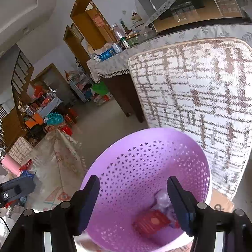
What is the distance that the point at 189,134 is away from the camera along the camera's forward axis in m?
0.39

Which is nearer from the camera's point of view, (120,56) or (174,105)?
(174,105)

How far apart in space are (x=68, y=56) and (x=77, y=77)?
1.23 meters

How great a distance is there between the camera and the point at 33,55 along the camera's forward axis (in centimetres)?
363.6

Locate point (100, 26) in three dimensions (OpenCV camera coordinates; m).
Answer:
(-0.552, -2.131, 2.305)

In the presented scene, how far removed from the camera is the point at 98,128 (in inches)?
90.65

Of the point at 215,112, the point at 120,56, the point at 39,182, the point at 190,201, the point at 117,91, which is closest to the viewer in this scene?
the point at 190,201

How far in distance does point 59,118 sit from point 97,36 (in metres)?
1.87

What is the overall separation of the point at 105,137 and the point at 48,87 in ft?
12.33

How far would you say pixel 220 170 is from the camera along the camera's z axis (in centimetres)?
33.0

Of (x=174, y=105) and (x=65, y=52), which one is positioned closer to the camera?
(x=174, y=105)

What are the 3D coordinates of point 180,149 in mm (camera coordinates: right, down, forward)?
(100, 42, 236)

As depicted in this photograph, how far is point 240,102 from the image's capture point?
202 mm

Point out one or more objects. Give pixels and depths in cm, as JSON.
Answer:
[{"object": "red cigarette box", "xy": [151, 222], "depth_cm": 26.7}]

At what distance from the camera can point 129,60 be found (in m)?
0.46

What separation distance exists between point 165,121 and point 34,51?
5.23 meters

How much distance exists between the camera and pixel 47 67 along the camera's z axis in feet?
13.31

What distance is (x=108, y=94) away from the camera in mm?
3201
